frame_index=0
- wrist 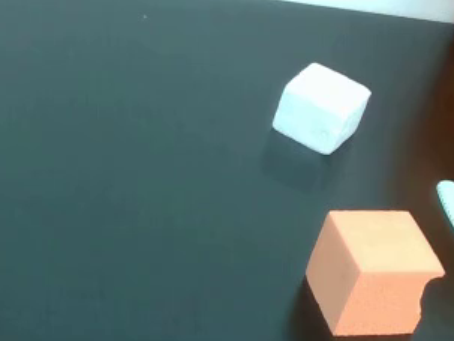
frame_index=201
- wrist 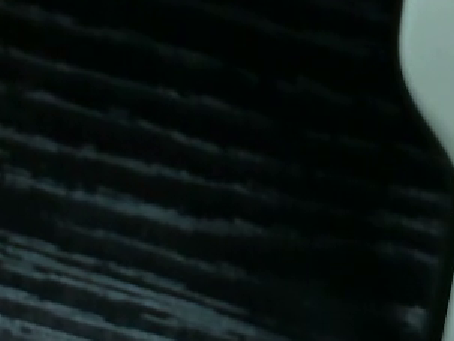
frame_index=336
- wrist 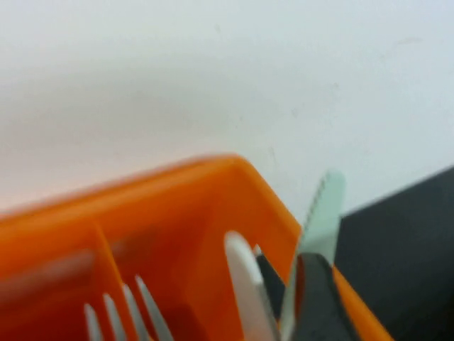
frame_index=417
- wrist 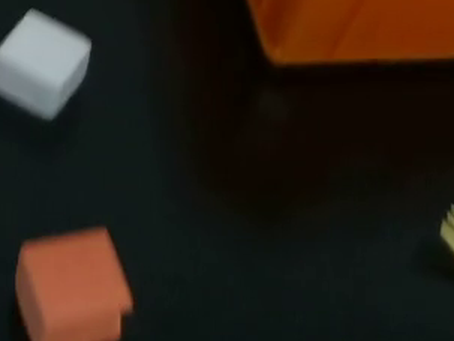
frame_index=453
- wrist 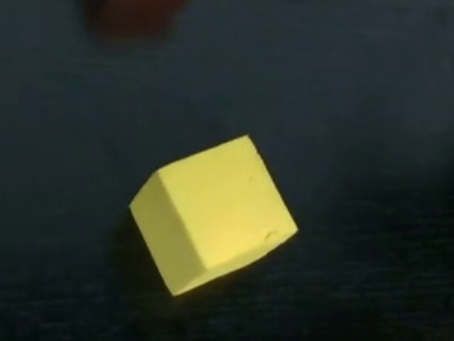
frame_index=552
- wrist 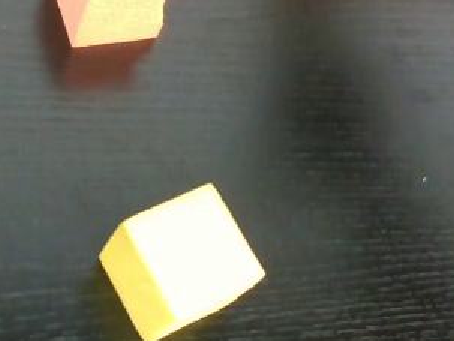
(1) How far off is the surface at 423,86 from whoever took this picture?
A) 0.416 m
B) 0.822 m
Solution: A) 0.416 m
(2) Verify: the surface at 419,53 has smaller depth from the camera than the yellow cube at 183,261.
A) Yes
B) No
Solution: B) No
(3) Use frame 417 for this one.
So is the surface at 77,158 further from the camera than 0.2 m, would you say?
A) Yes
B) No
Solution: A) Yes
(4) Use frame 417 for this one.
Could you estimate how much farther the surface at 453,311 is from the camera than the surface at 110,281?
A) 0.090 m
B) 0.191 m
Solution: A) 0.090 m
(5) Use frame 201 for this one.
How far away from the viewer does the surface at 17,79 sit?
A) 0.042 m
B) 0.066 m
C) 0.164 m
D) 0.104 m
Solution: D) 0.104 m
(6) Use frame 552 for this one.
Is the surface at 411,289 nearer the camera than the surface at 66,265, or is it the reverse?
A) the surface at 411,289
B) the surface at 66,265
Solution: B) the surface at 66,265
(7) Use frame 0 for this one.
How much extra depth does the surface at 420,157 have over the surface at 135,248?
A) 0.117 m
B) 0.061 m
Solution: A) 0.117 m
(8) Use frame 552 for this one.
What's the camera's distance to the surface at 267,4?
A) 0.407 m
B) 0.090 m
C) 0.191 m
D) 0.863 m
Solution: A) 0.407 m
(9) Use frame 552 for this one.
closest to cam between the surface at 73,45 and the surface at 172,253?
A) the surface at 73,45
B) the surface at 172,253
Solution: B) the surface at 172,253
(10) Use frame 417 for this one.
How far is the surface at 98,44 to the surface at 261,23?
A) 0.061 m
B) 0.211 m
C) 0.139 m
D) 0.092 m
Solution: D) 0.092 m
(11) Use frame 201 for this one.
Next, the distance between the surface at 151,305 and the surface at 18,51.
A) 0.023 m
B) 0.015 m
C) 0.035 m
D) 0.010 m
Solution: C) 0.035 m
